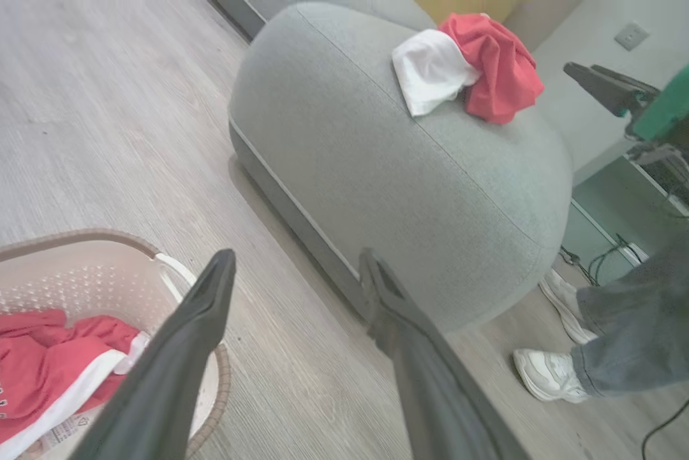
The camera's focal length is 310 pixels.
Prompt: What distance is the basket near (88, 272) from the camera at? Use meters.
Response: Depth: 0.342 m.

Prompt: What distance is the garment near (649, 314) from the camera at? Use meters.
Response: Depth: 0.640 m.

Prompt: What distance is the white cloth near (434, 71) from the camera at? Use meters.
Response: Depth: 0.408 m.

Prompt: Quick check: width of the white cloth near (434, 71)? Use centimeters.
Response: About 8.6 cm.

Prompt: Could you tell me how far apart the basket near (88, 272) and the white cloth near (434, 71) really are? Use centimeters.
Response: Just about 48.9 cm.

